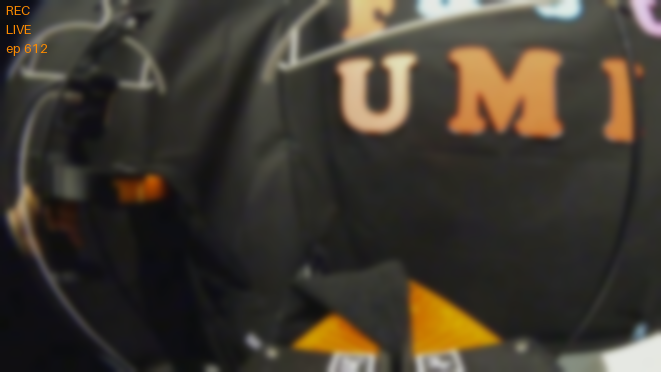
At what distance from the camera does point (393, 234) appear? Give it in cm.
Approx. 89.1 centimetres
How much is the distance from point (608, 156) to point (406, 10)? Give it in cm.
Approx. 88.2 centimetres
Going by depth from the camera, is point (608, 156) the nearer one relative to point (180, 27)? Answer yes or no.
Yes
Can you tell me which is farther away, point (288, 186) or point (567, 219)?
Point (288, 186)
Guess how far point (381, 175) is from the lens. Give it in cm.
Approx. 89.9 centimetres
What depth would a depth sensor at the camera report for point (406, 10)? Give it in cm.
Approx. 74.5 centimetres
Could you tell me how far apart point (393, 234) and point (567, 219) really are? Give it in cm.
Approx. 56.6 centimetres
